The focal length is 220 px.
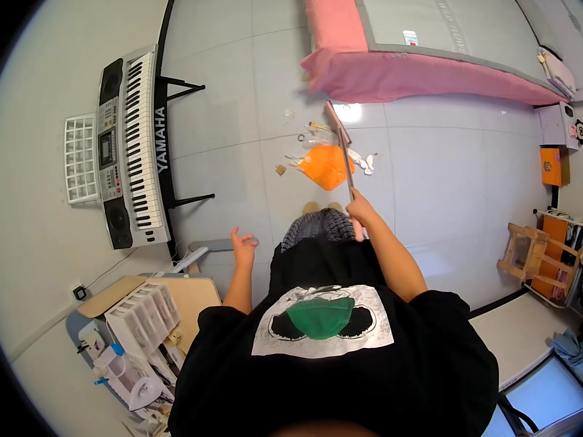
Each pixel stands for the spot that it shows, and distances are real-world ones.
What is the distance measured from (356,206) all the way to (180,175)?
139.4 cm

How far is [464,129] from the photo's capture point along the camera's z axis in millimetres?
1057

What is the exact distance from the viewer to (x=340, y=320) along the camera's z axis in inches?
10.01

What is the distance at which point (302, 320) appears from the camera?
26.8 cm

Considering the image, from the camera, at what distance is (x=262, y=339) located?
0.243m

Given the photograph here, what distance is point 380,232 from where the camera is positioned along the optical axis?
469mm

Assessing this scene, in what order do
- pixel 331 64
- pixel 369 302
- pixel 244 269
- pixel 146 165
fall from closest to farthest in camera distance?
pixel 369 302, pixel 244 269, pixel 146 165, pixel 331 64

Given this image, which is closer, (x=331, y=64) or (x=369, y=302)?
(x=369, y=302)

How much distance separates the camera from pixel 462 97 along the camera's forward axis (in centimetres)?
101.0

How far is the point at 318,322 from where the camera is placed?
25.9cm

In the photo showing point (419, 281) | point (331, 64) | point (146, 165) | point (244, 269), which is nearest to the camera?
point (419, 281)

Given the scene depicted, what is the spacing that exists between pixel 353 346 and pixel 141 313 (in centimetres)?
81.1

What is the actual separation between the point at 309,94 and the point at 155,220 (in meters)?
1.061

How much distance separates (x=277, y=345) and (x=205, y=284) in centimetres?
66.4

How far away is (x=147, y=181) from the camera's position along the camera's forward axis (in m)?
0.812

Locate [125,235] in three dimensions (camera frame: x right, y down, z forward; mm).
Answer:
(-800, 87, 853)

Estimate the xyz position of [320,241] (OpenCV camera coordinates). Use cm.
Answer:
(8.0, 6.4, 60.9)

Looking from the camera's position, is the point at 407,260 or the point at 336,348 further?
the point at 407,260

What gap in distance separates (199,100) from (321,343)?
170.1 centimetres

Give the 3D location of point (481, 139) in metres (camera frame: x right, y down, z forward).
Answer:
(1.310, -0.546, 1.060)

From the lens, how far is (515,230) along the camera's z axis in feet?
3.837

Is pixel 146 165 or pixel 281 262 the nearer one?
pixel 281 262

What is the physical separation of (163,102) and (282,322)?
4.554ft
